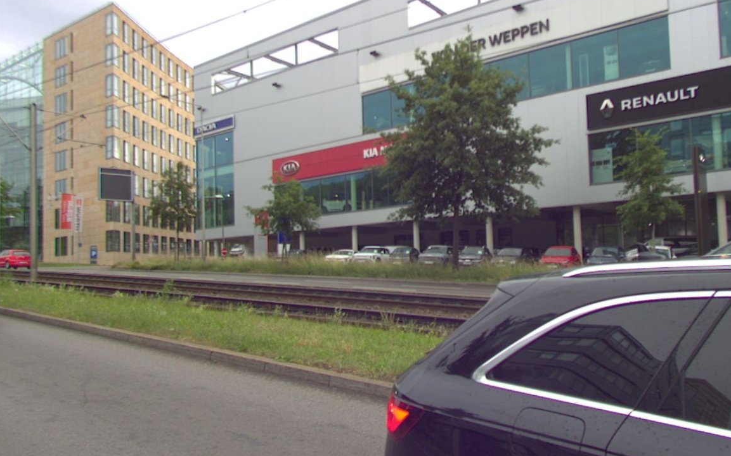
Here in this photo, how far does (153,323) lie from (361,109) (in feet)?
129

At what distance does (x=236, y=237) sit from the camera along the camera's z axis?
5781cm

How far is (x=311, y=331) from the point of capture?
369 inches

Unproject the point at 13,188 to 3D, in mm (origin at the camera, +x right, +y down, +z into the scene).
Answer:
(-37370, -4134, 69960)

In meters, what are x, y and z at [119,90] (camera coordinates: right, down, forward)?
(-27.99, -15.28, 74.24)

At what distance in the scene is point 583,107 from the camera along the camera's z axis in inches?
1414

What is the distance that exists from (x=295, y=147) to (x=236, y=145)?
8.12 meters

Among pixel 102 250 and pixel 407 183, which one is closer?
pixel 407 183

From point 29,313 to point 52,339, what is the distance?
3.48m

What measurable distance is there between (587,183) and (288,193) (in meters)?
17.5

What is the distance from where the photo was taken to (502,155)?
2798 cm

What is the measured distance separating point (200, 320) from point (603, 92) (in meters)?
30.7

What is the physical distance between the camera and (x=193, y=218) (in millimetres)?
47339

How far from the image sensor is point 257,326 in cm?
1001

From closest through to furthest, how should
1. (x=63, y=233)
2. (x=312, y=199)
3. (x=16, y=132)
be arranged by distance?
1. (x=16, y=132)
2. (x=312, y=199)
3. (x=63, y=233)

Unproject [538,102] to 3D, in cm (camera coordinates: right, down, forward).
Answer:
(1057, -744, 3790)

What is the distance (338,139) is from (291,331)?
41.1 m

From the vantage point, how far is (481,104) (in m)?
26.8

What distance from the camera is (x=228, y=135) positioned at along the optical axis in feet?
194

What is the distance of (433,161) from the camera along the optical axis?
32818 mm

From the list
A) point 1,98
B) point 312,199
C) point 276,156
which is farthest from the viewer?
point 276,156

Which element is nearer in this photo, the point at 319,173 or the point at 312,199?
the point at 312,199
